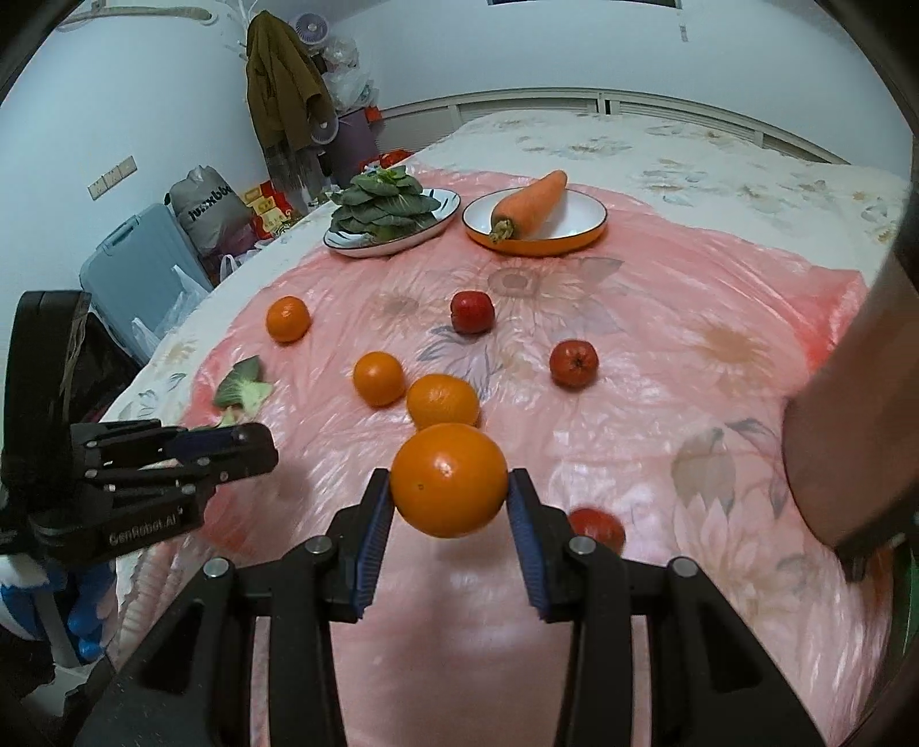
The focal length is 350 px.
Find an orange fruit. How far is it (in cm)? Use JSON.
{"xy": [448, 476], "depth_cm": 10.1}
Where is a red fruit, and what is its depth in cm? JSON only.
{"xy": [470, 307], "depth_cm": 26.2}
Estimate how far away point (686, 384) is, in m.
0.202
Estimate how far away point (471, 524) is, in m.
0.101
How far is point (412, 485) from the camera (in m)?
0.103
